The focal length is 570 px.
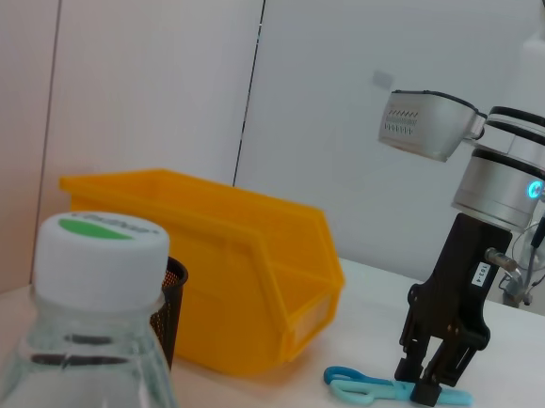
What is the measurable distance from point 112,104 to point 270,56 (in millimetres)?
340

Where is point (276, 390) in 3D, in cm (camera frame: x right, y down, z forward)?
(0.3, 14.1, 43.5)

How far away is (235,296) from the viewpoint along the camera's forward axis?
42.2cm

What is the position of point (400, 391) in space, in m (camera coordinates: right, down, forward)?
(0.101, 0.149, 0.458)

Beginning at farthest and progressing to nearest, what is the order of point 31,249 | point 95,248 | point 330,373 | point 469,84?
point 469,84
point 31,249
point 330,373
point 95,248

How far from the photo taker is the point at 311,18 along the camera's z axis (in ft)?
2.759

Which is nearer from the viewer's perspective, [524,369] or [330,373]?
[330,373]

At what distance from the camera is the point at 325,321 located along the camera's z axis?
50.3cm

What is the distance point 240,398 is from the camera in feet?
1.370

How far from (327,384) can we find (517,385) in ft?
0.614

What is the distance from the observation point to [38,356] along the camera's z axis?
5.60 inches

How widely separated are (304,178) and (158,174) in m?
0.338

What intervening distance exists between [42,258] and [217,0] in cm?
66.3

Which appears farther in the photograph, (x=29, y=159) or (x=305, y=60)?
(x=305, y=60)

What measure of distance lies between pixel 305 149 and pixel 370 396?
1.592ft

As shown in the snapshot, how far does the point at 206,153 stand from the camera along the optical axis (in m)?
0.810

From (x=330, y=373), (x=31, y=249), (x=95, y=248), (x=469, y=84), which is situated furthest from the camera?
(x=469, y=84)

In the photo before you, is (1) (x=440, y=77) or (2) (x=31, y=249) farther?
(1) (x=440, y=77)

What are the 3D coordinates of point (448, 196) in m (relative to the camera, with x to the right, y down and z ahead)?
(0.246, -0.010, 0.803)

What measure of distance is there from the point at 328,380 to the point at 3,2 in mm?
394

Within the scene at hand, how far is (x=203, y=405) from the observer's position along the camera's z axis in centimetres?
39.9

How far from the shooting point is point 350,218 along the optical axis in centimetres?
85.4

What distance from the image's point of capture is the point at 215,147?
830mm
